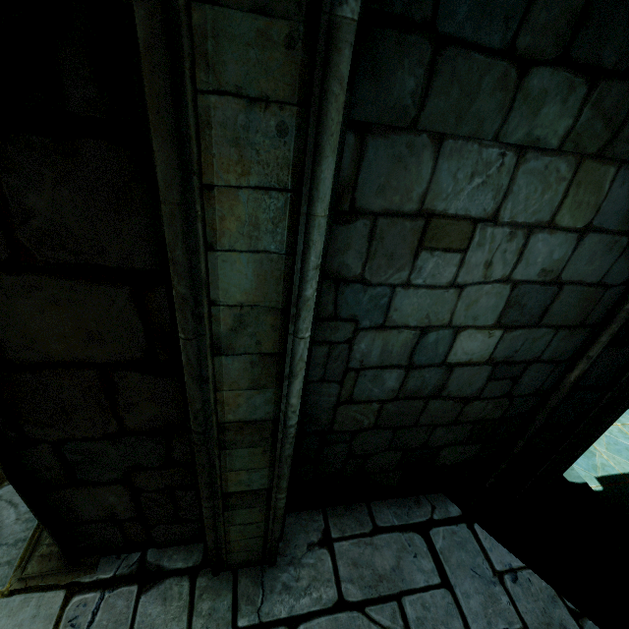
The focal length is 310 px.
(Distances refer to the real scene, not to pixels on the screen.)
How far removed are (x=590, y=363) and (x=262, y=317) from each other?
2.55m

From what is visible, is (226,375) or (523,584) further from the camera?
(523,584)

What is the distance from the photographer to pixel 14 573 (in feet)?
7.80

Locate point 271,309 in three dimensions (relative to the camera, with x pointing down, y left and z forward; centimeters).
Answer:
(-2, 17, 123)

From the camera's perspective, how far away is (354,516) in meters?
3.02

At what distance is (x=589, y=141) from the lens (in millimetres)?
1489

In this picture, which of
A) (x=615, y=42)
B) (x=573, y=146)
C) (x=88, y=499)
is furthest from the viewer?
(x=88, y=499)

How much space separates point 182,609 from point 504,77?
3747mm

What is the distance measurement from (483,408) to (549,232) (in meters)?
1.48

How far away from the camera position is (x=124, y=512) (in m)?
2.21

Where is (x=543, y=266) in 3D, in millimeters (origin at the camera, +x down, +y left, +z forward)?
(-279, -1344, 1842)

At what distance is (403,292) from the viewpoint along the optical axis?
1.77 m

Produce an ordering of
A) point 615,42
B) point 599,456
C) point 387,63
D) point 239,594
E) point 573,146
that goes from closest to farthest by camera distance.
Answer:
point 387,63 → point 615,42 → point 573,146 → point 239,594 → point 599,456

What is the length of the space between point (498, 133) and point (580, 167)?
0.52 m

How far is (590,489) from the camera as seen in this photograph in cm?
605

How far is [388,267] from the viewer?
1.66 meters

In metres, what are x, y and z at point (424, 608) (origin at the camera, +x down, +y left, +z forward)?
(2.34, -0.87, 2.50)

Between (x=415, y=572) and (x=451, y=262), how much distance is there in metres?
2.68

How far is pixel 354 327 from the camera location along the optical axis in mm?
1838

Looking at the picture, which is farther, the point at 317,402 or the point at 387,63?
the point at 317,402

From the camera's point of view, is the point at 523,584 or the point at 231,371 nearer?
the point at 231,371

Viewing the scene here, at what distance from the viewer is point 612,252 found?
1873mm

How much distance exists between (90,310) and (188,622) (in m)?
2.43
